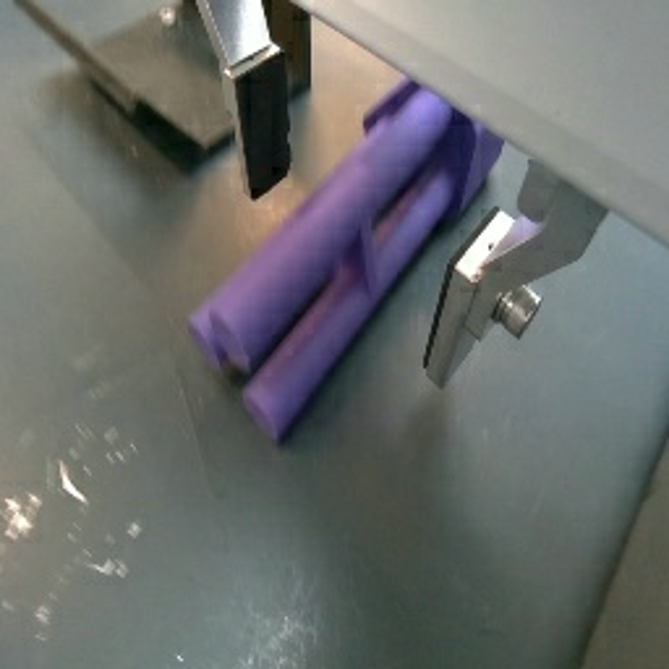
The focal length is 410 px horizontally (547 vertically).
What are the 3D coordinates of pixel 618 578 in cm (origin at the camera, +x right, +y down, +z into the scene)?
(7.8, 4.9, 10.8)

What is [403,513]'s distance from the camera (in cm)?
12.5

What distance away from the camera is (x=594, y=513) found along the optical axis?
0.409 feet

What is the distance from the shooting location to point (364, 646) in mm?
108

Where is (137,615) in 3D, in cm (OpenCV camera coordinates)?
(-5.2, 5.8, 11.1)

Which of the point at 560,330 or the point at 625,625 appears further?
the point at 560,330

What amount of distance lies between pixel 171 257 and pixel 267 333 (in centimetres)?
8.4

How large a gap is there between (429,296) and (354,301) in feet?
0.13

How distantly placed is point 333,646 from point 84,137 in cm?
22.2

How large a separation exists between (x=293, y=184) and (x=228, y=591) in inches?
5.45

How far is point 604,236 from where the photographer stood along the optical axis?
183mm

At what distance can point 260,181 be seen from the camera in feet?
0.55

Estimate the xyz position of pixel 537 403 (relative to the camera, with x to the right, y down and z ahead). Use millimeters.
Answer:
(74, 18, 143)

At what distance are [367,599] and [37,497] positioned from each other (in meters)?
0.10

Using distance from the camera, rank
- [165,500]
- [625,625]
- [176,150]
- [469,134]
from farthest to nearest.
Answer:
[176,150] → [469,134] → [165,500] → [625,625]

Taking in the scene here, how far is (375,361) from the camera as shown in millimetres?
151

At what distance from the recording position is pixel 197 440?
136mm

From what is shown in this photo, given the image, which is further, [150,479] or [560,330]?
[560,330]

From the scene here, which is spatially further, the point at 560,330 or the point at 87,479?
the point at 560,330

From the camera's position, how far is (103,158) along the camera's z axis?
208mm

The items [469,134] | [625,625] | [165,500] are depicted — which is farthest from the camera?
[469,134]

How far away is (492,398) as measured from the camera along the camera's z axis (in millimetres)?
143

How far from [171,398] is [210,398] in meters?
0.01
